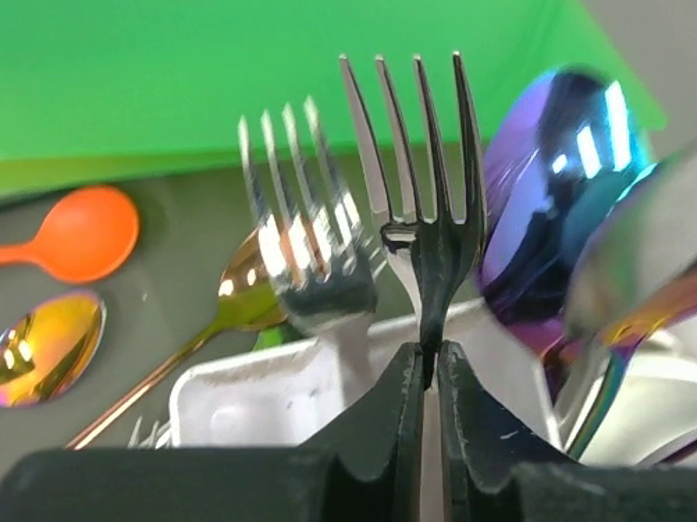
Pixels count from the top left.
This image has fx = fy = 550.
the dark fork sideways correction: Right 0.4 centimeters
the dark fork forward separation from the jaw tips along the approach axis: 1.0 centimeters
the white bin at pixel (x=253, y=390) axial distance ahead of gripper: 0.7 centimeters
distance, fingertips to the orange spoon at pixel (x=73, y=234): 17.4 centimeters
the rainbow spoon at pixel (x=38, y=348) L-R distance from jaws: Left 15.0 centimeters
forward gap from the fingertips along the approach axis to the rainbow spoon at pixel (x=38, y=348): 3.1 centimeters
